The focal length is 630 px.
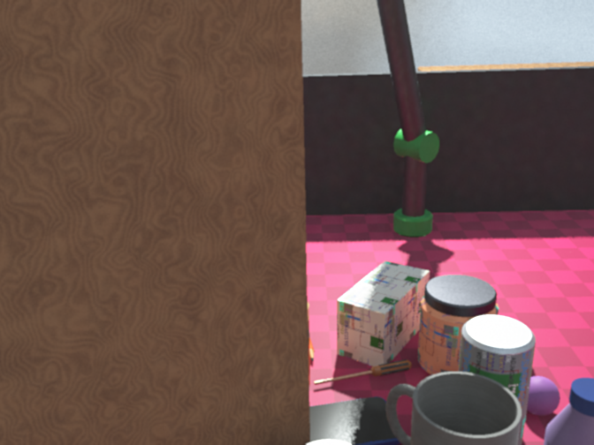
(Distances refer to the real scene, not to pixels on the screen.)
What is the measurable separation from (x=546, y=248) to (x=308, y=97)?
0.489m

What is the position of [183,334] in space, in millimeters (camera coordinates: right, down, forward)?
(-72, 71, 396)

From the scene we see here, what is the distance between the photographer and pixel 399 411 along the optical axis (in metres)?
0.676

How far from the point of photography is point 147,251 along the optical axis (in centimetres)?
36.3

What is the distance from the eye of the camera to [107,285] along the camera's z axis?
35.3cm

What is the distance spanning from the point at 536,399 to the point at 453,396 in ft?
0.402

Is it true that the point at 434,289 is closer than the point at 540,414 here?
No

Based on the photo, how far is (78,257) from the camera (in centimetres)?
33.7

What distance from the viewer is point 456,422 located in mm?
592

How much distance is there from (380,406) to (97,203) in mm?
440

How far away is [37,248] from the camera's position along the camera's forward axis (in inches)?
12.67

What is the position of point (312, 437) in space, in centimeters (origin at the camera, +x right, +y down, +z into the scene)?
(1.5, 21.6, 62.8)

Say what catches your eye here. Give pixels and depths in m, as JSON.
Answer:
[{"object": "mug", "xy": [457, 411], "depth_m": 0.587}, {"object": "screwdriver", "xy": [376, 371], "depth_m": 0.728}, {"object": "ball", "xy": [543, 396], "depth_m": 0.645}, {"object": "box", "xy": [380, 313], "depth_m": 0.721}]

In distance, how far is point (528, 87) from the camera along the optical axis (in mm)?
1137

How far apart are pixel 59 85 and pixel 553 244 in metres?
0.953

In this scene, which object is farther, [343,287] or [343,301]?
[343,287]

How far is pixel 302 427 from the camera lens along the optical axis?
1.622 feet
